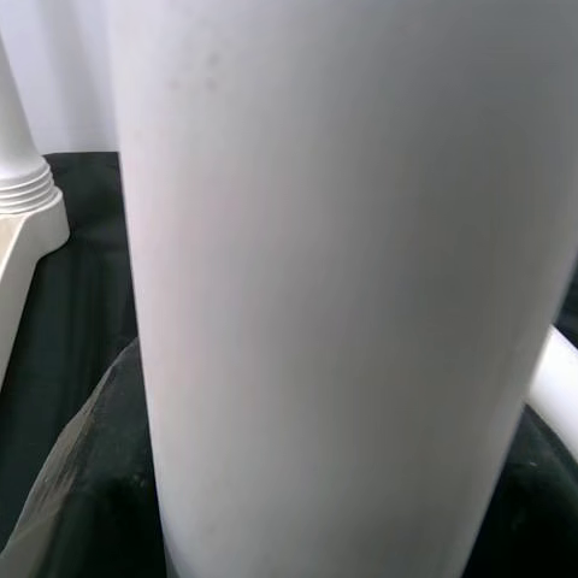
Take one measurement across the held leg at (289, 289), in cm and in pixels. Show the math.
Real size ≈ 5.0 cm
Edges: (135, 289), (566, 289)
Apparent size = 566 − 135 = 431 px
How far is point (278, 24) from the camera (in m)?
0.039
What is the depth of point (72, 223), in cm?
35.0
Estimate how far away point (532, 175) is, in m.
0.044
